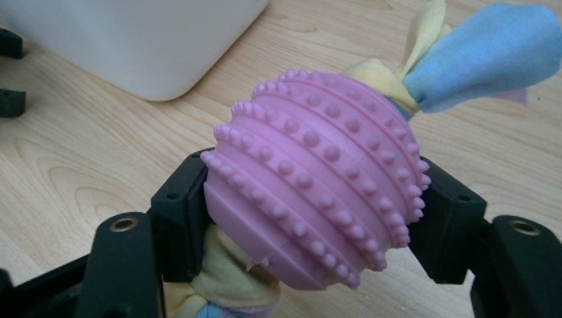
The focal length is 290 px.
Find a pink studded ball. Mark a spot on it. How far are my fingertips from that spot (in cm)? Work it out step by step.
Where the fingertips would meet: at (303, 175), depth ≈ 11.2 cm
Pink studded ball: at (317, 180), depth ≈ 6.0 cm
Ahead = object depth − fingertip depth = 6.0 − 11.2 = -5.2 cm
Right of the fingertips ≈ -0.1 cm
Down from the fingertips ≈ -0.2 cm
Distance = √(ahead² + right² + down²) = √((-5.2)² + (-0.1)² + (-0.2)²) = 5.2 cm
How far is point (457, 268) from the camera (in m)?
0.07
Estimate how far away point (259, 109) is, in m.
0.07
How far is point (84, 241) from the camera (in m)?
0.18
